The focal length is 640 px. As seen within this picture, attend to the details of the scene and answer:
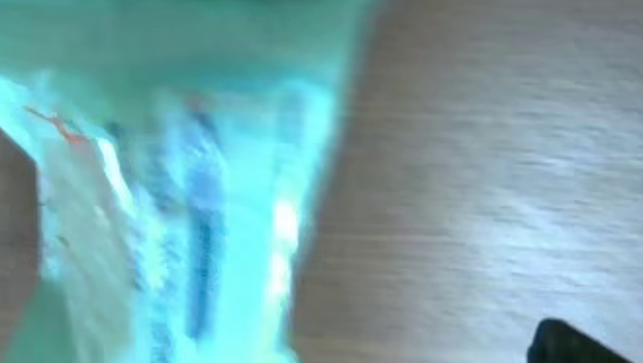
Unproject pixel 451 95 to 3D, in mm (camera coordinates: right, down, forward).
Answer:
(29, -20, 146)

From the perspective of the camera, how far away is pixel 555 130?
152mm

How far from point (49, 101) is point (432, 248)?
0.352ft

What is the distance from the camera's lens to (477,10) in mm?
135

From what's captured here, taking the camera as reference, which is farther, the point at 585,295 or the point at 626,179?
the point at 585,295

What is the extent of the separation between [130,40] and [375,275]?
3.98 inches

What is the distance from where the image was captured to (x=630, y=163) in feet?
0.518

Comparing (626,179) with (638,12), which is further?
(626,179)

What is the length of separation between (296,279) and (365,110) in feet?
0.178

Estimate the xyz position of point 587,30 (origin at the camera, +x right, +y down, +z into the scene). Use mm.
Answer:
(56, -32, 138)

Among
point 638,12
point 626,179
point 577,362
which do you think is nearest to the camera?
point 577,362

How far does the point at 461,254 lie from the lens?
6.80 inches

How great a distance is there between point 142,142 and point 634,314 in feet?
0.488

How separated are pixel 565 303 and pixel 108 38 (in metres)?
0.142

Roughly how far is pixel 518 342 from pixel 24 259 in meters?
0.141

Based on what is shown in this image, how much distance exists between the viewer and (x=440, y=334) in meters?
0.189

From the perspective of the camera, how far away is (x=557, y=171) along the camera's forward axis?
15.9 centimetres

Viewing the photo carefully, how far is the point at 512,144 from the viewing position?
0.505 ft

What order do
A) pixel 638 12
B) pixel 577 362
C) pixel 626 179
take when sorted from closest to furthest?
pixel 577 362 < pixel 638 12 < pixel 626 179

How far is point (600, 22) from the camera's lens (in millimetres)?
138

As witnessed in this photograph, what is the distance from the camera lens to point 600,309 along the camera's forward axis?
184mm

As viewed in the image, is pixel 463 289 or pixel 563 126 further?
pixel 463 289

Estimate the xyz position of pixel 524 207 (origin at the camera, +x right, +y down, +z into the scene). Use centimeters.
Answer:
(4.9, 0.6, 16.4)
